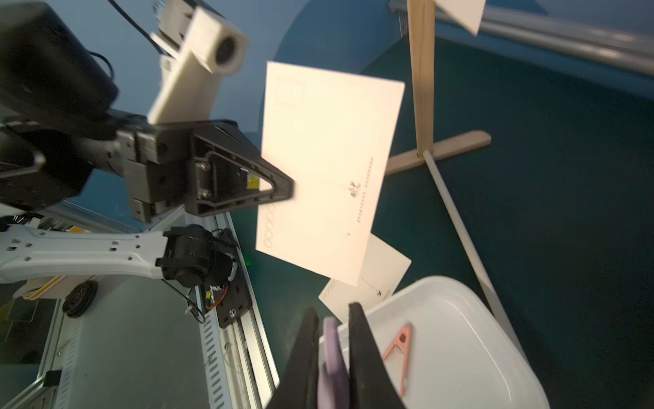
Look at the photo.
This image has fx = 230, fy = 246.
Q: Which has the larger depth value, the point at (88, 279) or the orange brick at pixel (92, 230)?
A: Orange brick not visible.
Q: Depth to the pink clothespin at pixel (398, 347), please.
A: 33.1 cm.
